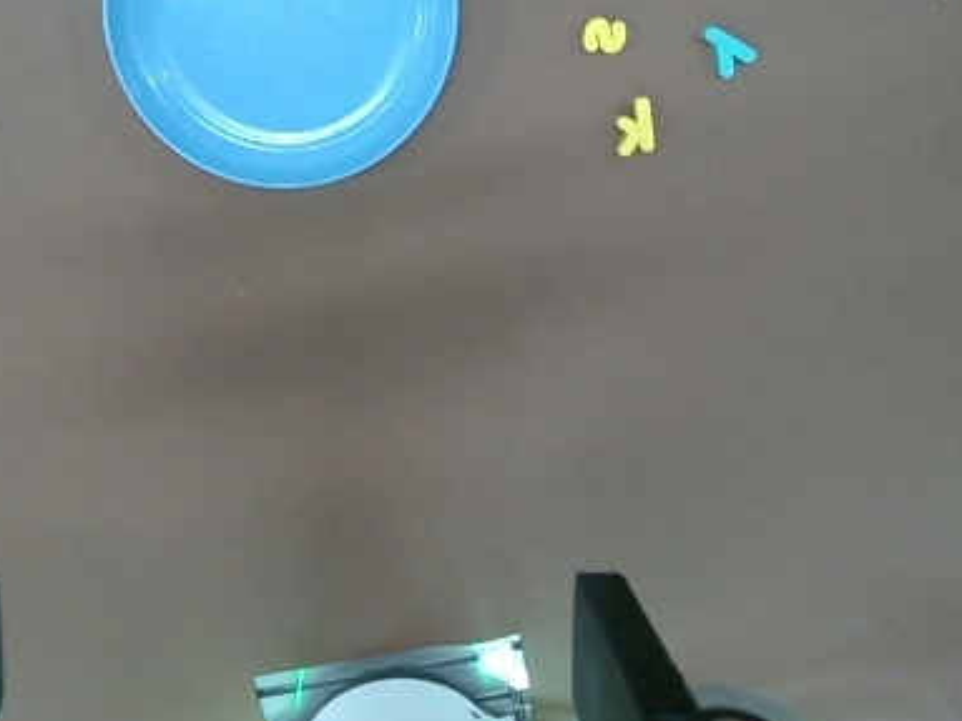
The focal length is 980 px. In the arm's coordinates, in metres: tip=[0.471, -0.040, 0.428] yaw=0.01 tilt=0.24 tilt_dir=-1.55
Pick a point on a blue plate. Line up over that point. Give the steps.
Blue plate: pixel (280, 11)
Going straight down, the gripper lands at: (329, 97)
Offset right in the image ≈ -0.026 m
Offset up in the image ≈ 0.050 m
Image right, in the arm's axes = (cos(yaw), sin(yaw)) = (cos(0.01), sin(0.01)) = (1.000, 0.010)
Image up, in the arm's axes = (-sin(yaw), cos(yaw)) = (-0.010, 1.000)
Move = offset right × image right + offset up × image up = -0.026 × (1.000, 0.010) + 0.050 × (-0.010, 1.000) = (-0.026, 0.050) m
New position = tip + move = (0.471, -0.040) + (-0.026, 0.050) = (0.445, 0.010) m
Distance to move = √((-0.026)² + 0.050²) = 0.056 m
Lined up before the move (within 0.02 m)? 0.056 ≥ 0.02, so no
